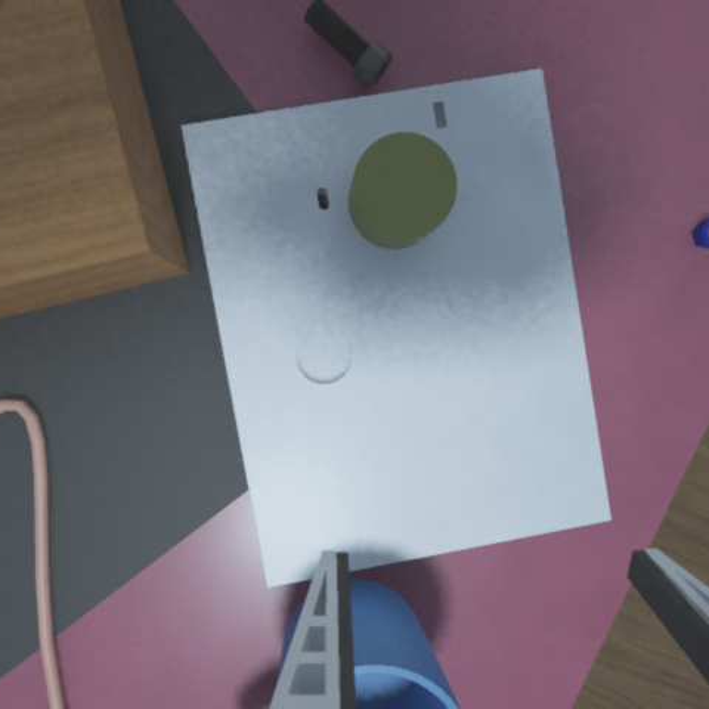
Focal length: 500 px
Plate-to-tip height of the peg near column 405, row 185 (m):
0.026
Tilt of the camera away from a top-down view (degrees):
6
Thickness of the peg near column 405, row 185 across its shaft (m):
0.043
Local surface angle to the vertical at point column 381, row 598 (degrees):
3
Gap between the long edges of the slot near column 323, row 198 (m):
0.005
